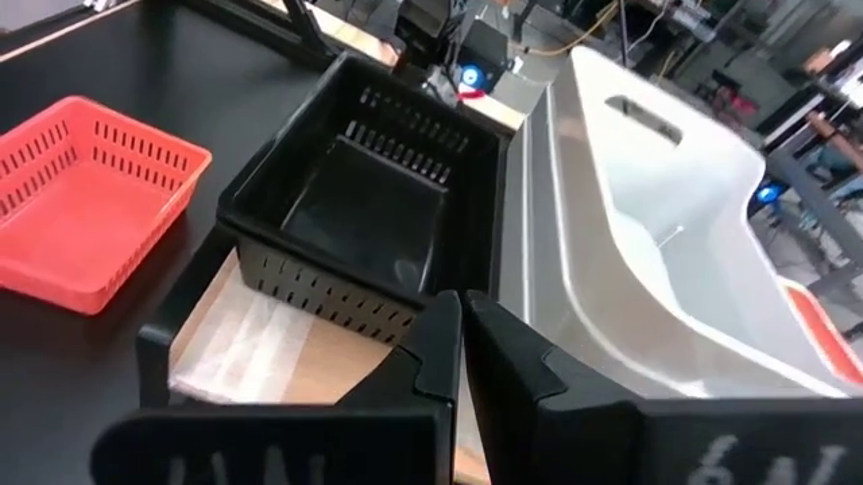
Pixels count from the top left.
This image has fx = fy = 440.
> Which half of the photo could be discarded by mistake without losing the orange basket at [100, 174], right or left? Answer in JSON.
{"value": "right"}
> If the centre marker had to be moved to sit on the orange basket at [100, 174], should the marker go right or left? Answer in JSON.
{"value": "left"}
